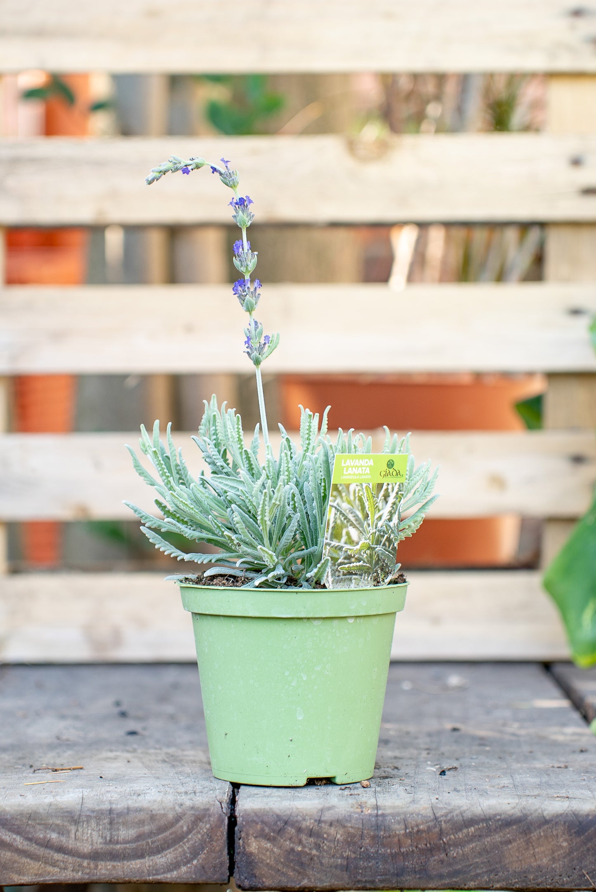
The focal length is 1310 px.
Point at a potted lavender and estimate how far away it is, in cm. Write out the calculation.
Pixel: (287, 566)
Edge pixels: (225, 160), (314, 776)
Apparent span = √((314 - 225)² + (776 - 160)²) = 622 px
Physical span ≈ 38.4 cm
Distance = focal length · physical span / apparent span = 1310 · 38.4 / 622 = 80.9 cm
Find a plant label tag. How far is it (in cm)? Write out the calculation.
Pixel: (362, 518)
Edge pixels: (353, 588), (373, 452)
Apparent span = √((373 - 353)² + (588 - 452)²) = 137 px
Physical span ≈ 8.4 cm
Distance = focal length · physical span / apparent span = 1310 · 8.4 / 137 = 80.3 cm
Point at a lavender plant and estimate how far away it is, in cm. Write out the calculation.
Pixel: (239, 480)
Edge pixels: (196, 159), (282, 583)
Apparent span = √((282 - 196)² + (583 - 159)²) = 433 px
Physical span ≈ 27.2 cm
Distance = focal length · physical span / apparent span = 1310 · 27.2 / 433 = 82.3 cm
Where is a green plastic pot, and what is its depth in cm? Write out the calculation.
Pixel: (293, 679)
Edge pixels: (278, 786), (303, 590)
Apparent span = √((303 - 278)² + (786 - 590)²) = 198 px
Physical span ≈ 12.1 cm
Distance = focal length · physical span / apparent span = 1310 · 12.1 / 198 = 80.1 cm
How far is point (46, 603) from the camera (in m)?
1.201
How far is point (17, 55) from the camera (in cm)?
119.2
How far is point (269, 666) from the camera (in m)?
0.797
